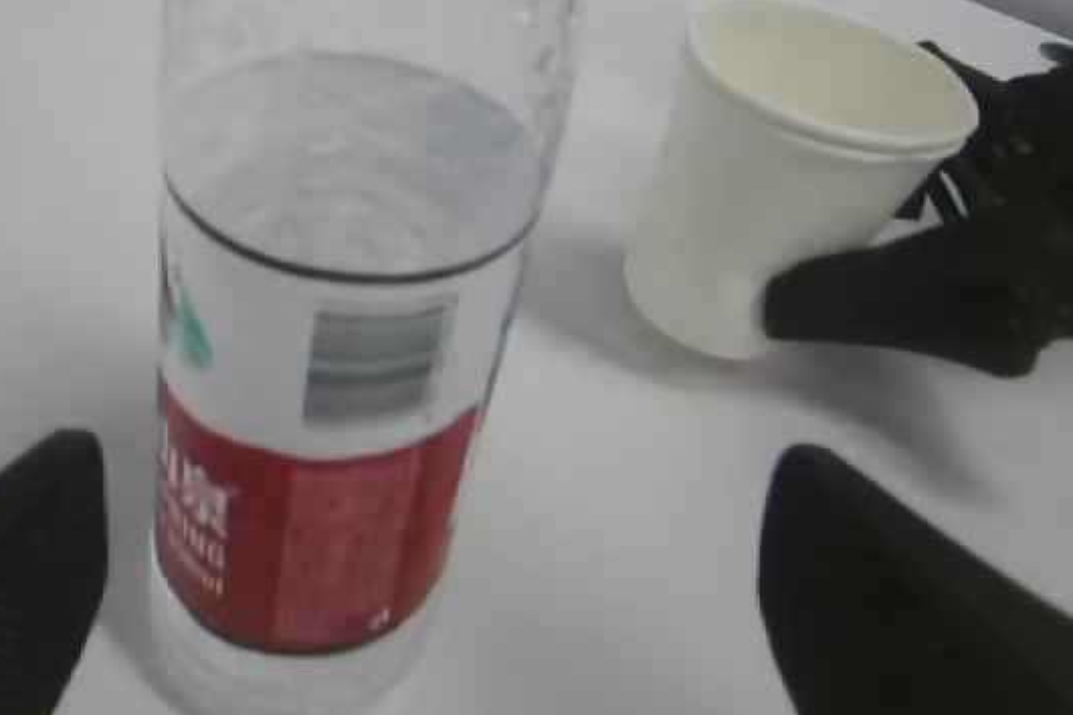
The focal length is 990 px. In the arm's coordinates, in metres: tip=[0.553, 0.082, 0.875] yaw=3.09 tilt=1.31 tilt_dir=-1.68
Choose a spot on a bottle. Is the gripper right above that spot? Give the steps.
Bottle: pixel (342, 194)
Going straight down, the gripper lands: below the picture
Error right in the picture ≈ -0.018 m
Error up in the picture ≈ 0.041 m
Picture right, in the arm's axes = (cos(yaw), sin(yaw)) = (cos(3.09), sin(3.09)) = (-0.999, 0.052)
Picture up, in the arm's axes = (-sin(yaw), cos(yaw)) = (-0.052, -0.999)
Move = error right × picture right + error up × picture up = -0.018 × (-0.999, 0.052) + 0.041 × (-0.052, -0.999) = (0.016, -0.042) m
Target = tip + move = (0.553, 0.082) + (0.016, -0.042) = (0.569, 0.040) m
Distance to move = √(0.016² + (-0.042)²) = 0.045 m
Lined up (within 0.02 m)? 0.045 ≥ 0.02, so no
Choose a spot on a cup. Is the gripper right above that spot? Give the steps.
Cup: pixel (811, 122)
Going straight down, the gripper lands: below the picture
Error right in the picture ≈ 0.105 m
Error up in the picture ≈ 0.159 m
Picture right, in the arm's axes = (cos(yaw), sin(yaw)) = (cos(3.09), sin(3.09)) = (-0.999, 0.052)
Picture up, in the arm's axes = (-sin(yaw), cos(yaw)) = (-0.052, -0.999)
Move = error right × picture right + error up × picture up = 0.105 × (-0.999, 0.052) + 0.159 × (-0.052, -0.999) = (-0.113, -0.153) m
Target = tip + move = (0.553, 0.082) + (-0.113, -0.153) = (0.440, -0.071) m
Distance to move = √((-0.113)² + (-0.153)²) = 0.190 m
Lined up (within 0.02 m)? 0.190 ≥ 0.02, so no
